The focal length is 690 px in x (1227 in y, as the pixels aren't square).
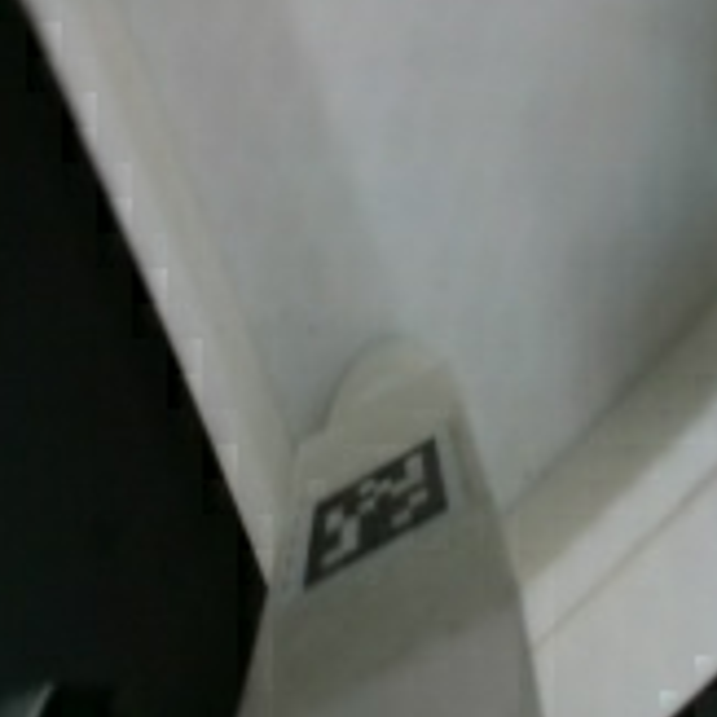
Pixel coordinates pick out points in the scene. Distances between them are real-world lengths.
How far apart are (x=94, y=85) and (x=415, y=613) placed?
0.290 ft

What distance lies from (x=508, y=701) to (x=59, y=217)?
0.125m

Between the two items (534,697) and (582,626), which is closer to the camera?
(534,697)

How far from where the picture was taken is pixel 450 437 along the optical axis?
9.4 centimetres

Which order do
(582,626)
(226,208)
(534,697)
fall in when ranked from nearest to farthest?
(534,697) → (582,626) → (226,208)

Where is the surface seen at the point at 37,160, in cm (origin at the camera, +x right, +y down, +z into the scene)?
(-7.1, -2.5, 15.7)

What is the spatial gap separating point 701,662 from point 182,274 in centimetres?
11.0

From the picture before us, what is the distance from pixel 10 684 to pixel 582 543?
5.31 inches

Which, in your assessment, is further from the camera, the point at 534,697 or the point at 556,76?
the point at 556,76

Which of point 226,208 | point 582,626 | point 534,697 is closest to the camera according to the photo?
point 534,697

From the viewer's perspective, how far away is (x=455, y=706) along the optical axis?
0.072 meters

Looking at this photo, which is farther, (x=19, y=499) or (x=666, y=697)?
(x=19, y=499)

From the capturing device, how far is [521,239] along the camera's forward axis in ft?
0.508

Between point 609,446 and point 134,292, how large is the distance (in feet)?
0.352

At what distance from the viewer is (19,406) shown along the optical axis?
0.164 metres

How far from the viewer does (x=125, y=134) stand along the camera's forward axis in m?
0.132

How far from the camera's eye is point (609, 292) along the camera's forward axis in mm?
155

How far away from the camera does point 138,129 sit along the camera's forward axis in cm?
14.0

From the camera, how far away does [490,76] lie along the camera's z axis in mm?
151

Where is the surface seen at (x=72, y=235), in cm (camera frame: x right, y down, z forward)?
(-6.4, -1.6, 15.9)

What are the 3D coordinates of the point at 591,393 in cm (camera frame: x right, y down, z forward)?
(5.4, 0.5, 15.8)

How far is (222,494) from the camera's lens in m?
0.165
